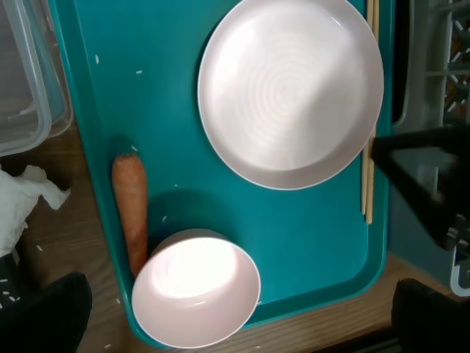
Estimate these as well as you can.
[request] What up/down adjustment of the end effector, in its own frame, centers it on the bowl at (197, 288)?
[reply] down by 18.2 cm
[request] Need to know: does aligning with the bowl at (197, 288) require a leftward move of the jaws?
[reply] yes
